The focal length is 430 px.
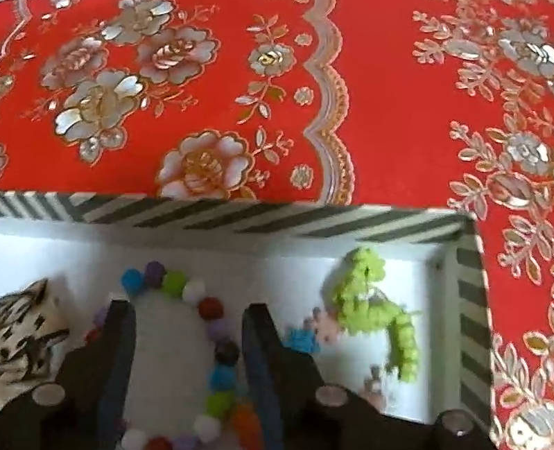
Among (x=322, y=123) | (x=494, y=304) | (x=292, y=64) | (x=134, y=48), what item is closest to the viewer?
(x=494, y=304)

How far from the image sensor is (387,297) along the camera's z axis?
147mm

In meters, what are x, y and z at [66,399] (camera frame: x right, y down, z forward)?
(-0.039, 0.035, 0.070)

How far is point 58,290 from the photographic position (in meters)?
0.163

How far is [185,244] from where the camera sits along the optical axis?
0.165 meters

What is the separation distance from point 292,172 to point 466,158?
85 mm

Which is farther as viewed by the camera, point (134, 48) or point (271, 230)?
point (134, 48)

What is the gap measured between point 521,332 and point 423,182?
0.079 m

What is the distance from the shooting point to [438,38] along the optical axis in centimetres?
23.5

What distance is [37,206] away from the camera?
0.154 meters

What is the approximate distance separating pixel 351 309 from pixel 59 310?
0.108 m

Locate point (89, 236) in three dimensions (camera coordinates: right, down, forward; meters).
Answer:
(-0.080, 0.006, 0.169)

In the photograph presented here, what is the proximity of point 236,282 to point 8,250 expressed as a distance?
0.113 meters

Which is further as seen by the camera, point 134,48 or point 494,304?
point 134,48

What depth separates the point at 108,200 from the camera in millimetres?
146

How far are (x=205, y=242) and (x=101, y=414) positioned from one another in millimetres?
97

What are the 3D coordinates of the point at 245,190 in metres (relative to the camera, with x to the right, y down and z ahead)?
(-0.014, -0.015, 0.189)

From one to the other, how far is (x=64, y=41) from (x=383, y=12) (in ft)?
0.769

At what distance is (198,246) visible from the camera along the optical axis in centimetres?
16.5

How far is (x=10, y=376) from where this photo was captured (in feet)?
0.414

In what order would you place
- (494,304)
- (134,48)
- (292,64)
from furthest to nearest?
(134,48) → (292,64) → (494,304)

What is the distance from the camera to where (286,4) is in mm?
264
